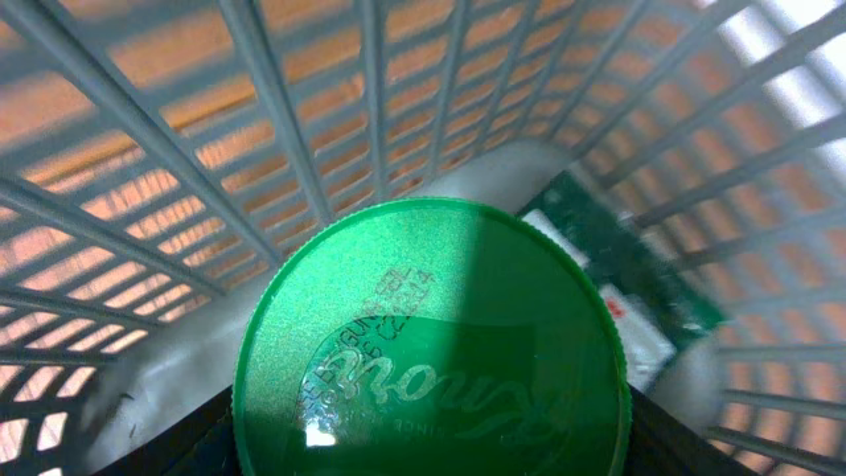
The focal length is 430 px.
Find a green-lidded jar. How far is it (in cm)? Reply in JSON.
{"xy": [430, 351], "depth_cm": 6.9}
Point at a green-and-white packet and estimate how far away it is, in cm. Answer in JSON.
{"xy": [621, 286], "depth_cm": 28.7}
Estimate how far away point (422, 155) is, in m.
0.238
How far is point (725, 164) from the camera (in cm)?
21.9
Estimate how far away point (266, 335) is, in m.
0.071
